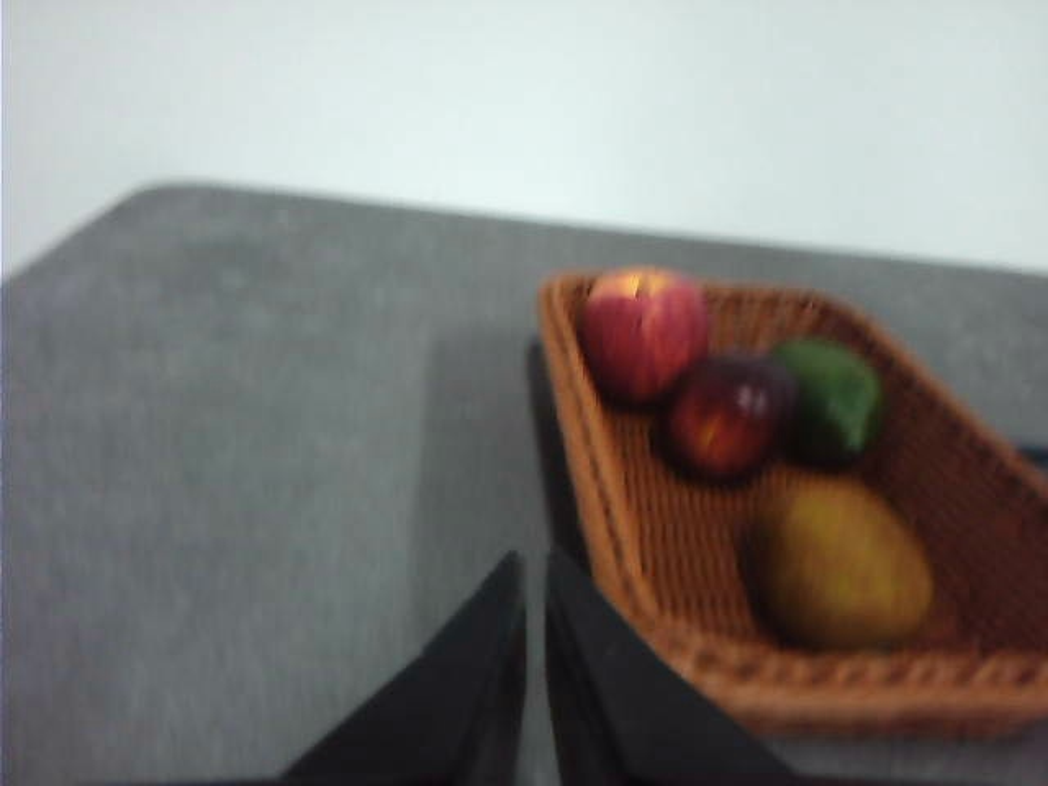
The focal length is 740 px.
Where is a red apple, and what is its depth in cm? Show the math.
Pixel: (645, 318)
Edges: (644, 269), (644, 403)
Size in pixels = 403 − 269 = 134 px
Physical size ≈ 7.3 cm
Depth = focal length × physical size / size in pixels = 740 × 7.3 / 134 = 40.3 cm
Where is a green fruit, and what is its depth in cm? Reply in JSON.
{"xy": [842, 397], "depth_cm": 35.6}
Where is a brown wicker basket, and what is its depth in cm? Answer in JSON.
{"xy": [660, 531], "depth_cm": 32.4}
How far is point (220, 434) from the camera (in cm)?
35.7
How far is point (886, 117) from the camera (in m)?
0.689
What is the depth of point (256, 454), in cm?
34.8
